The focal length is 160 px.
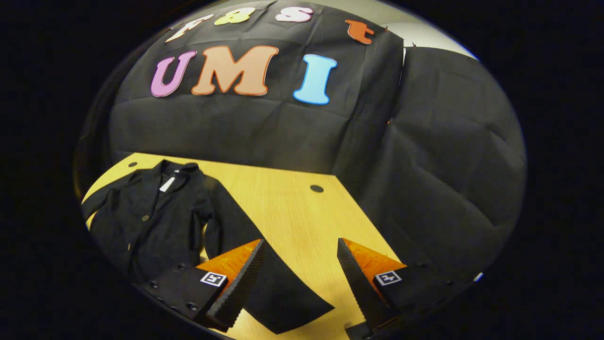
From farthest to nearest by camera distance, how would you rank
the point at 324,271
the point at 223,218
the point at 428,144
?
the point at 428,144, the point at 223,218, the point at 324,271

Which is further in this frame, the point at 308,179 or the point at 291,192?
the point at 308,179

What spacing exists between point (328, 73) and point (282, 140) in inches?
16.49

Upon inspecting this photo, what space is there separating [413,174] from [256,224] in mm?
665

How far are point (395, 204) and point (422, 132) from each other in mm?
412

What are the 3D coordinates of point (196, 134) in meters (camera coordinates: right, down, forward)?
(-0.475, -0.264, 0.572)

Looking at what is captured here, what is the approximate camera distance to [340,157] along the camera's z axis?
756 millimetres

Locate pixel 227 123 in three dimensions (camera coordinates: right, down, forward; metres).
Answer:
(-0.310, -0.306, 0.579)

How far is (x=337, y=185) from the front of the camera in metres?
0.67

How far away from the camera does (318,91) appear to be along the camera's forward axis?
0.56 meters

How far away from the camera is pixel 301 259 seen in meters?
0.27

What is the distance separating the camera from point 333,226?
39.4 centimetres

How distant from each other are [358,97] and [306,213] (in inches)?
25.19

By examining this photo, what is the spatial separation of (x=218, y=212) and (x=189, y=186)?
0.18m

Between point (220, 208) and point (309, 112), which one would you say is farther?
point (309, 112)

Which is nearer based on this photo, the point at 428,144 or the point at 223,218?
the point at 223,218

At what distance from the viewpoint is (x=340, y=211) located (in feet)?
1.55

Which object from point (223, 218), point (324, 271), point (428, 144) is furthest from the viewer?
point (428, 144)

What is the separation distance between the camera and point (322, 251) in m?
0.30

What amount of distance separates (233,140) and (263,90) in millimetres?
286

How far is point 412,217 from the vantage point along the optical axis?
54.2 cm

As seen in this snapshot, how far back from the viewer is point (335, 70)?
504 mm

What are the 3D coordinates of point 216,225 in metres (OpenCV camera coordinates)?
(-0.184, 0.104, 0.306)
